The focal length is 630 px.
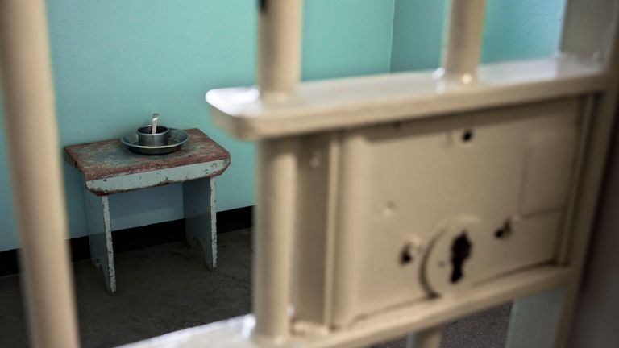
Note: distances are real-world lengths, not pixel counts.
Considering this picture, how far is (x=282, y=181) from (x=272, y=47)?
0.31 feet

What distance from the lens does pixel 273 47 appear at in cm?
43

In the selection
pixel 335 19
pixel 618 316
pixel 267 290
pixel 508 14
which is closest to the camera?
pixel 267 290

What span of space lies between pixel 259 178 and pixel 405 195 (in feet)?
0.41

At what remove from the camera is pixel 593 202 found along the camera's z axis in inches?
23.7

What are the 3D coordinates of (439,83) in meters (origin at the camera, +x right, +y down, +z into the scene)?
(0.10, -0.07, 0.50)

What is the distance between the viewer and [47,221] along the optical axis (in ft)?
1.23

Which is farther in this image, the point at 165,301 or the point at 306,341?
the point at 165,301

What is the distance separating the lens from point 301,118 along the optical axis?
42 centimetres

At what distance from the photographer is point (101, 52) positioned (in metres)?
2.57

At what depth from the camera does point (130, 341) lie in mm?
2227

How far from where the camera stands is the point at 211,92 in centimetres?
46

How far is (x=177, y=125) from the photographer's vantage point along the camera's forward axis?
2.83 m

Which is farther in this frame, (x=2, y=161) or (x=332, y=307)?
(x=2, y=161)

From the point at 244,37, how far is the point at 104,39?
2.01ft

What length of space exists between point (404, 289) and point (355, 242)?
0.27ft

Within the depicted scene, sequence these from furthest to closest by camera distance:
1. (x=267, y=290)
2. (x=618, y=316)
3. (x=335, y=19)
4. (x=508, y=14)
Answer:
(x=335, y=19), (x=508, y=14), (x=618, y=316), (x=267, y=290)

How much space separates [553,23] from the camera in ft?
7.55

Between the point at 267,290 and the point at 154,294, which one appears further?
the point at 154,294

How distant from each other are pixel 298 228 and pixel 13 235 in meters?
2.45

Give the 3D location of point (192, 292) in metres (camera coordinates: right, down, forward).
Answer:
(-0.47, 0.47, 2.55)

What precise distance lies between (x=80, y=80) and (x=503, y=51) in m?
1.71

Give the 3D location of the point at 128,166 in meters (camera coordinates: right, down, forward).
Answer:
(-0.68, -0.03, 2.39)
